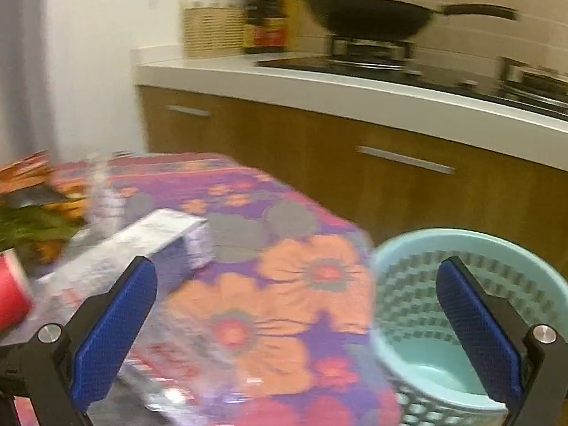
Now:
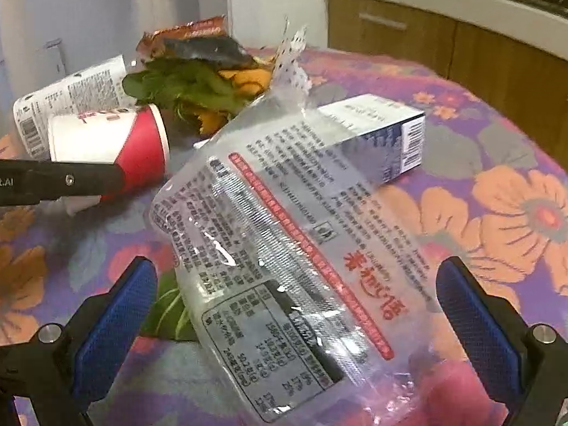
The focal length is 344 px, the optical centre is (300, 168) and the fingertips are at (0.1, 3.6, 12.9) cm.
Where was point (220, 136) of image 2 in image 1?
[57, 271]
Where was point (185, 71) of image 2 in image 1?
[23, 215]
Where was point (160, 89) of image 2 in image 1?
[7, 232]
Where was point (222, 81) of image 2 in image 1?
[51, 214]
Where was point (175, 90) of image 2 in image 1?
[18, 231]
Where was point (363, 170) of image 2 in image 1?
[164, 276]
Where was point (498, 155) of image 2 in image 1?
[282, 230]
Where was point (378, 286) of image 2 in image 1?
[176, 361]
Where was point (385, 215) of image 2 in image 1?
[172, 313]
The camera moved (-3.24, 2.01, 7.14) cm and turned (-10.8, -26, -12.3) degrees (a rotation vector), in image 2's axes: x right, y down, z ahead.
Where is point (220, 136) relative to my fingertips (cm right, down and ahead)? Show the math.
Match in image 1: (57, 271)
Lens distortion: too large to triangulate
Estimated depth ≈ 15.8 cm
Right of the camera = (x − centre x) × depth ÷ focal length = (220 − 300) × 15.8 ÷ 344 = -3.7 cm
Down from the camera = (y − centre y) × depth ÷ focal length = (136 − 168) × 15.8 ÷ 344 = -1.5 cm
From the fingertips = (right, down, depth) − fingertips = (-3.7, -1.5, 15.8) − (0.1, 3.6, 12.9) = (-3.8, -5.1, 2.9) cm
Between the fingers? no
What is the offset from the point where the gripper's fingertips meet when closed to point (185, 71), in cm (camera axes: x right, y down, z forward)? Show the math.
Match in image 1: (23, 215)
Lens distortion: too large to triangulate
Estimated depth ≈ 23.0 cm
Right of the camera ≈ -8.2 cm
Down from the camera ≈ -6.9 cm
From the fingertips = (right, down, depth) − fingertips = (-8.2, -6.9, 23.0) − (0.1, 3.6, 12.9) = (-8.3, -10.5, 10.1) cm
Between the fingers? no
